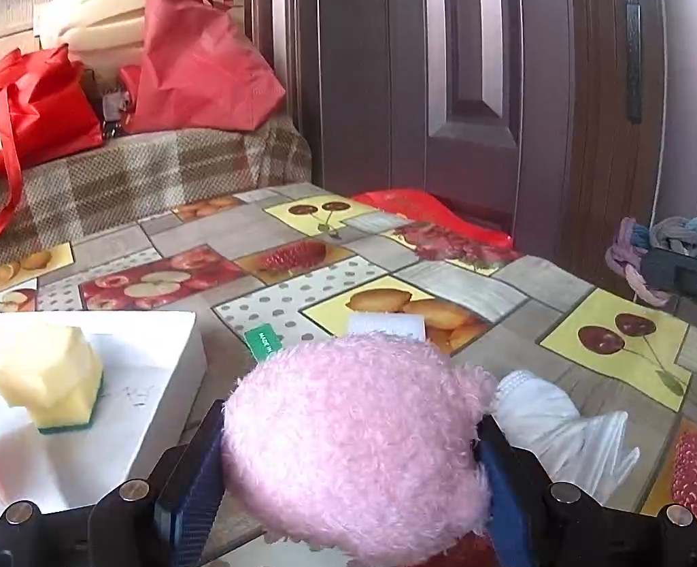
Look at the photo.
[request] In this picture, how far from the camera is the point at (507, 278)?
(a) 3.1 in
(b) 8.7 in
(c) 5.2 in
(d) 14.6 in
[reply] (d)
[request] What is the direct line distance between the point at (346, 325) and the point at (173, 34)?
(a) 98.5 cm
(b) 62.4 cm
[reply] (b)
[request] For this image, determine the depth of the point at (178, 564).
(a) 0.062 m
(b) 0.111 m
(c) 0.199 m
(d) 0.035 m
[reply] (a)
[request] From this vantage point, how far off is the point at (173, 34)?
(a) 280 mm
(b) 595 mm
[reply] (b)
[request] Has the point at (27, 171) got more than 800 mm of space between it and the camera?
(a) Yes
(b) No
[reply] (b)
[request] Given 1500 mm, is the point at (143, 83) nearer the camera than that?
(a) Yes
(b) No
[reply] (a)
